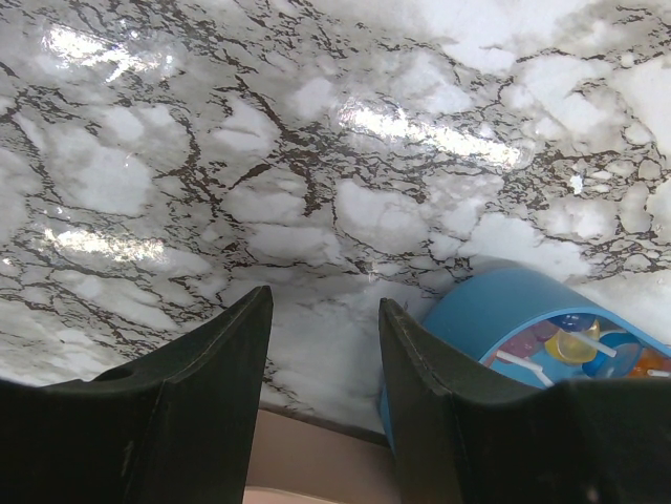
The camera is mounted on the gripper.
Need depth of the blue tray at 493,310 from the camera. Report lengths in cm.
It's roughly 14.1 centimeters from the lens.
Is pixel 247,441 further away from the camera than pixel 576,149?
nope
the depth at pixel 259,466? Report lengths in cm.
Estimated at 13.7 centimeters.
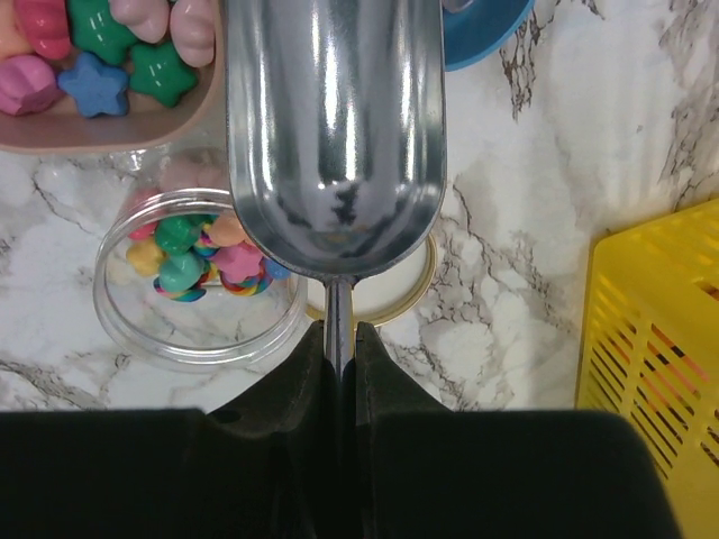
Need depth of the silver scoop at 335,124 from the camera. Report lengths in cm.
It's roughly 10.7 centimeters from the lens.
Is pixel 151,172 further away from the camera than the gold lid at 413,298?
nope
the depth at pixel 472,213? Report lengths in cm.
Estimated at 25.8 centimeters.
